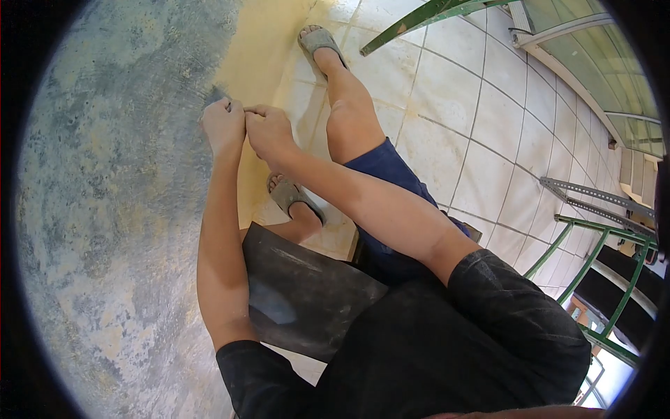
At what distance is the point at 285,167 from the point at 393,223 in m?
0.172

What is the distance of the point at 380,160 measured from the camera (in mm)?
316

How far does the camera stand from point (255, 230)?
307 millimetres

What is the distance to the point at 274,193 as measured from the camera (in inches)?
28.89

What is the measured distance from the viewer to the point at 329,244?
2.823ft

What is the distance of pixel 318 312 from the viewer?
14.40 inches

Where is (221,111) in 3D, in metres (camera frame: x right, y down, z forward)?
(-0.197, -0.159, 0.278)

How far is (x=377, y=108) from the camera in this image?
0.717 meters

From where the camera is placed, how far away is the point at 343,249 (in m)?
0.887

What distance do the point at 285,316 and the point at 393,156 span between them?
12.99 inches

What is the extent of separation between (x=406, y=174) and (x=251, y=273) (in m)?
0.294

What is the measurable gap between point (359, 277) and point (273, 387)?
0.244 m

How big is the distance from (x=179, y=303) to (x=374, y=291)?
18.48 inches

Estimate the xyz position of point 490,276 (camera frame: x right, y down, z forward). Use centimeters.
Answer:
(17.4, 7.9, 20.3)

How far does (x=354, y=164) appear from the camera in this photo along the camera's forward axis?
1.053 ft

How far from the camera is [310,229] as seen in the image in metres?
0.684

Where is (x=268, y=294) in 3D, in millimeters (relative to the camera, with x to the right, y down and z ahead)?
(-126, 141, 324)

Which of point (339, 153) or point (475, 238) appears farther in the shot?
point (475, 238)

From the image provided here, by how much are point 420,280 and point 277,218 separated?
2.191 ft
